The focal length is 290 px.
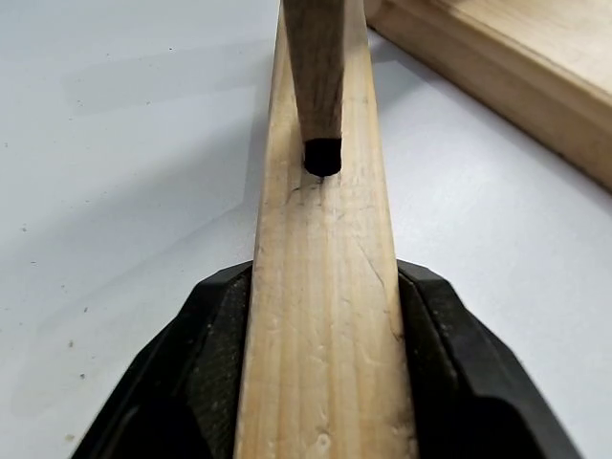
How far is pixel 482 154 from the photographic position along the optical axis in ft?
0.43

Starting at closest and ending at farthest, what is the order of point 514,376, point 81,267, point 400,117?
point 514,376 < point 81,267 < point 400,117

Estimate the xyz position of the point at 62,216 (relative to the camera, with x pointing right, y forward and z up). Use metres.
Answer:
(-0.099, 0.114, 0.012)

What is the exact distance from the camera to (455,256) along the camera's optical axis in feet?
0.35

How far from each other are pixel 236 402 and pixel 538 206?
0.434ft

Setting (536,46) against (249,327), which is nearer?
(249,327)

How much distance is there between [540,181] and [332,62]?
4.50 inches

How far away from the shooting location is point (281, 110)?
10.5cm

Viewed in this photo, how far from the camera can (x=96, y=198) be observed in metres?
0.12

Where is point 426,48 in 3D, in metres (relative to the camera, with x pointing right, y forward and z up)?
(0.062, 0.161, 0.111)

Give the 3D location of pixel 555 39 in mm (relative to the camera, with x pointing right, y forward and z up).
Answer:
(108, 127, 94)

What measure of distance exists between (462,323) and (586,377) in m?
0.06

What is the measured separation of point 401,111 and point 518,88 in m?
0.05

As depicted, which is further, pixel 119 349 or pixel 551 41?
pixel 551 41

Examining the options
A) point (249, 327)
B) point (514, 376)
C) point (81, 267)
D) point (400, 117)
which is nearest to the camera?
point (514, 376)

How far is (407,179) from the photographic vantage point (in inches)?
4.92

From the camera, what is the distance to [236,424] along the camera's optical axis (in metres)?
0.07

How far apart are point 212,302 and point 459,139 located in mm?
132

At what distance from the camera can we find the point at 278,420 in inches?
2.59

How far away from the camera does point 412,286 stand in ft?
0.24

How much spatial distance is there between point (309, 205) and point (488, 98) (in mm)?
123

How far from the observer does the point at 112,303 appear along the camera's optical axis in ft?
0.32

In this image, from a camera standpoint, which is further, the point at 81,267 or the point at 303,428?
the point at 81,267
